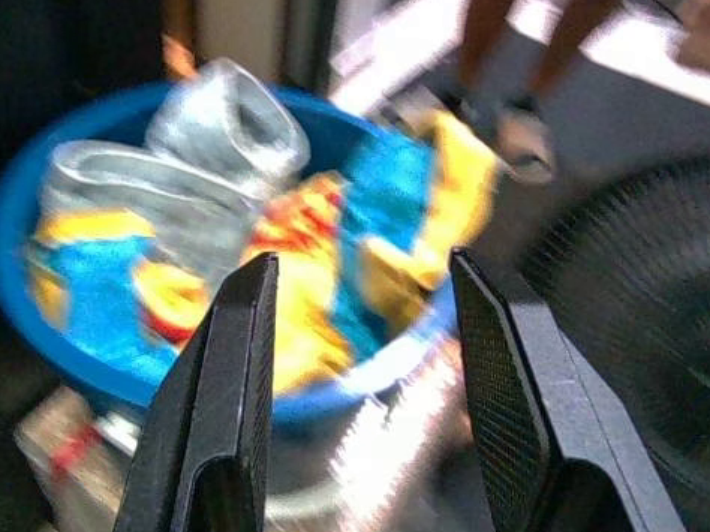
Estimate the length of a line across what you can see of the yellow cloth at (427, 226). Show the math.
Physical span ≈ 14.7 cm
Endpoints: (382, 314), (474, 136)
Apparent span = √((474 - 382)² + (314 - 136)²) = 200 px
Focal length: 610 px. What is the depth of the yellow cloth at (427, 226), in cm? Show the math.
Distance = focal length · physical span / apparent span = 610 · 14.7 / 200 = 44.8 cm
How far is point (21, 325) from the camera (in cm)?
33.0
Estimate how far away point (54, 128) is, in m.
0.492
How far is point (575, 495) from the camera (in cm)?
6.9
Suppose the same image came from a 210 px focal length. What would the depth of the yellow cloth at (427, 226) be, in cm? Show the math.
Distance = focal length · physical span / apparent span = 210 · 14.7 / 200 = 15.4 cm
